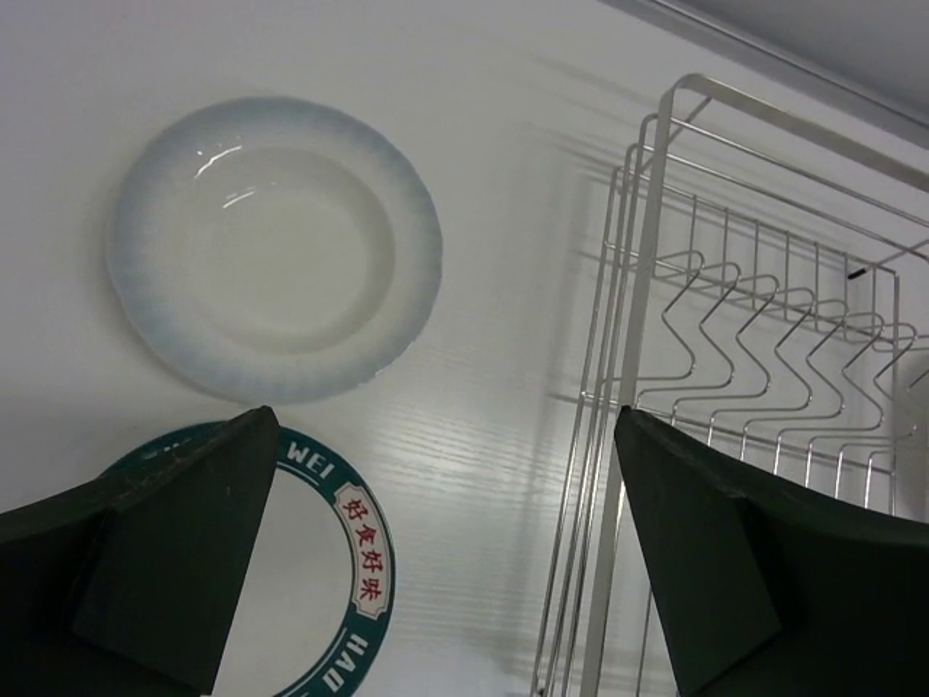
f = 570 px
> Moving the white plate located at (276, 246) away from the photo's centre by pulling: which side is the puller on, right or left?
left
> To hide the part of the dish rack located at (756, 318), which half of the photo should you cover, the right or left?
right
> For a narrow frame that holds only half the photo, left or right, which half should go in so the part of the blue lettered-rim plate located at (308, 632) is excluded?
right
